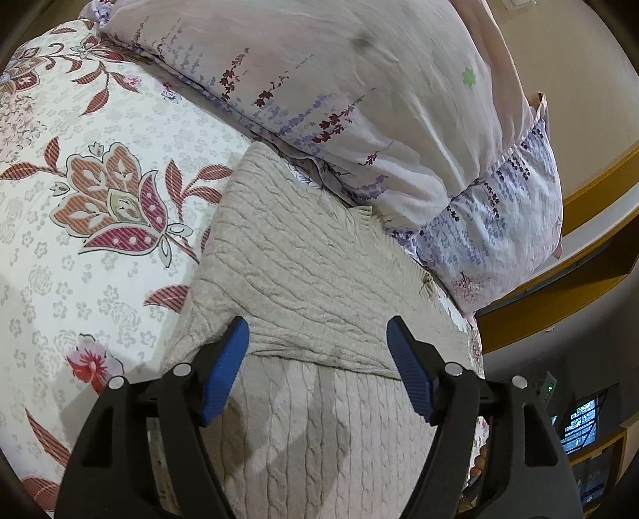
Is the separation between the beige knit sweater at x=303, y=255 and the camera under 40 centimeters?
yes
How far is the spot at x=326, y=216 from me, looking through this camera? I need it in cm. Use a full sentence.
The z-distance from the camera to the spot at x=326, y=216 is 22.9 centimeters.
